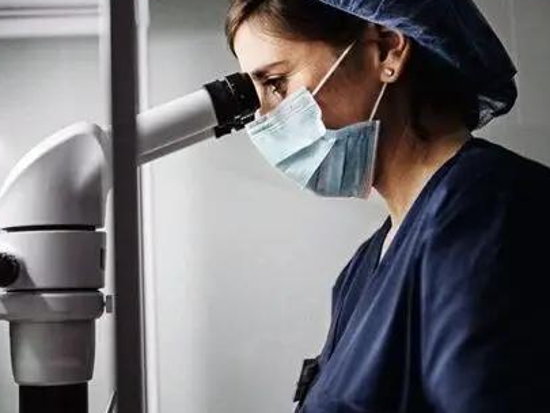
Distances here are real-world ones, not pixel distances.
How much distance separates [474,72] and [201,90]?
34cm

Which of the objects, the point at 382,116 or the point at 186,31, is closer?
the point at 382,116

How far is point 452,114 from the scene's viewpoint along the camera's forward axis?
43.6 inches

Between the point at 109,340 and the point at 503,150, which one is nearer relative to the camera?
the point at 109,340

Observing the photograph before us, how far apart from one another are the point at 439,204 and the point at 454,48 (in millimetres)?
230

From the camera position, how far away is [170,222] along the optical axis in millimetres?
1777

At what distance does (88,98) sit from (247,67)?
644 millimetres

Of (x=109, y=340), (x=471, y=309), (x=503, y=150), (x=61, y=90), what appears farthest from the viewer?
(x=61, y=90)

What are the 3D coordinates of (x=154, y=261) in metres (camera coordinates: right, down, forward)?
(-0.26, 0.12, 1.76)

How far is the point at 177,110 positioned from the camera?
963 mm

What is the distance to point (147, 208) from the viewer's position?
1737mm

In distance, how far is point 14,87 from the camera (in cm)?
164

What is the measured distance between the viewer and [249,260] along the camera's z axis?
1.81m

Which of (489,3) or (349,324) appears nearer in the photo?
(349,324)

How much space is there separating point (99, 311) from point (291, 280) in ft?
3.34

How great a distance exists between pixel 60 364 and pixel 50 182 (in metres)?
0.18

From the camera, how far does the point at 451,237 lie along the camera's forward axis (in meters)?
0.88

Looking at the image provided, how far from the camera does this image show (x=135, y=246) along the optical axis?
1.47ft

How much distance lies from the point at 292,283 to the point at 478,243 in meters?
0.99

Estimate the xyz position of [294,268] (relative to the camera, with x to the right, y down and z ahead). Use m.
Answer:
(0.04, 0.13, 1.82)

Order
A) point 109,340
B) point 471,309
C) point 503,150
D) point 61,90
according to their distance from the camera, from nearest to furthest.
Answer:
1. point 109,340
2. point 471,309
3. point 503,150
4. point 61,90

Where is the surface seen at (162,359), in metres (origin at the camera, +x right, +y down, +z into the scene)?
(-0.24, 0.32, 1.75)

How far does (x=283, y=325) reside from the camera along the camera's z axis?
1.81 m
